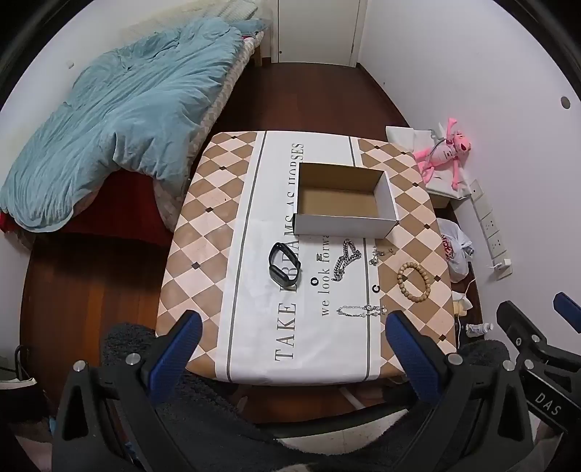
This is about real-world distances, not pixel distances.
<question>What's the distance between pixel column 256, row 282 and pixel column 314, row 97?</question>
<answer>about 1.630 m</answer>
<question>How far into the scene is pixel column 256, row 282, counting from the camera?</question>
<answer>about 0.377 m</answer>
<question>In this picture, how far from the camera is pixel column 109, row 309?</question>
<answer>about 0.748 m</answer>
<question>Can you tell if pixel column 314, row 97 is more than 3 m away from the camera?</question>
<answer>no</answer>
<question>How far do you reckon pixel column 109, row 309 is from pixel column 433, row 229?</question>
<answer>about 1.252 m</answer>
<question>In terms of distance from the camera, by what margin does pixel column 366, row 104 exceed pixel column 433, row 229?</question>
<answer>about 1.012 m</answer>
<question>How much distance separates the camera from pixel column 437, row 337?</question>
<answer>about 0.334 m</answer>
<question>How far away does pixel column 380, row 389 sit from the point where this was shot?</question>
<answer>about 0.607 m</answer>
